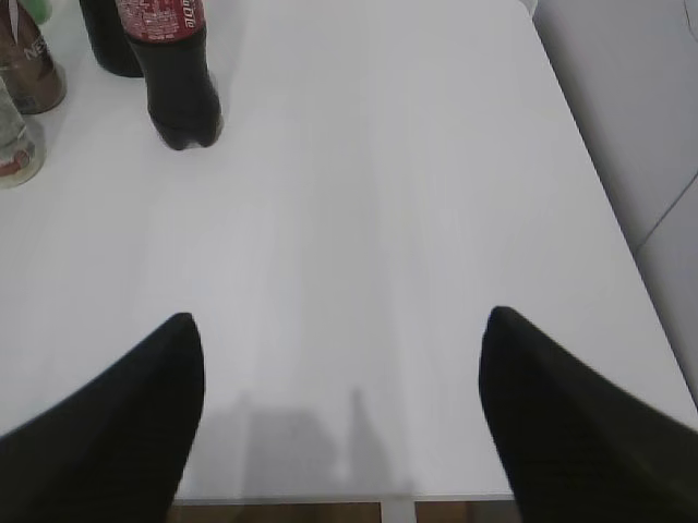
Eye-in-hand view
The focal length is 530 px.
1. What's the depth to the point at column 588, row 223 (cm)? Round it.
Seen from the camera, the point at column 588, row 223 lies at a depth of 46 cm.
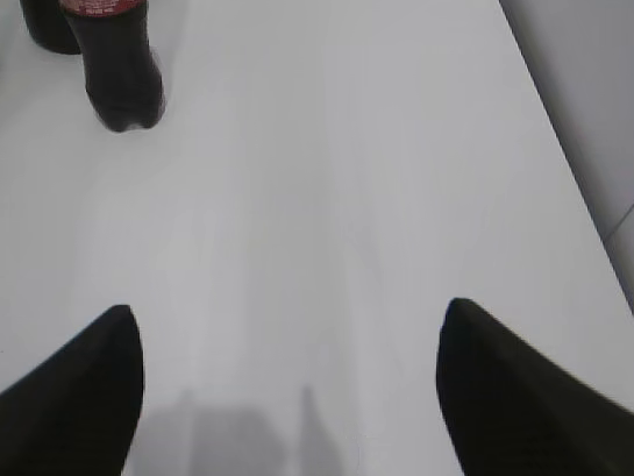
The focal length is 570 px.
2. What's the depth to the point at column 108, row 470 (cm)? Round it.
Seen from the camera, the point at column 108, row 470 lies at a depth of 10 cm.
